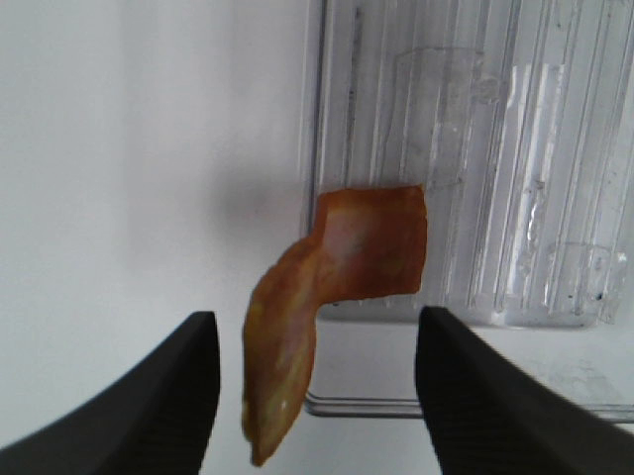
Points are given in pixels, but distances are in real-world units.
<question>Tell me the distance between pixel (544, 319) and pixel (590, 17).</question>
<answer>roughly 11.6 cm</answer>
<question>Could you check if pixel (452, 452) is closer to the camera than 20 cm?</question>
<answer>yes</answer>
<question>Which of the two, pixel (436, 363) or pixel (418, 283), is further from the camera?</question>
<answer>pixel (418, 283)</answer>
<question>Which is closer to the camera if you compare pixel (544, 319) and pixel (486, 372)?</question>
<answer>pixel (486, 372)</answer>
<question>Is the separation between pixel (430, 250) and the camera under 40 cm?</question>
<answer>yes</answer>
<question>How far back from the lens is pixel (590, 17)?</question>
<answer>roughly 17.6 cm</answer>
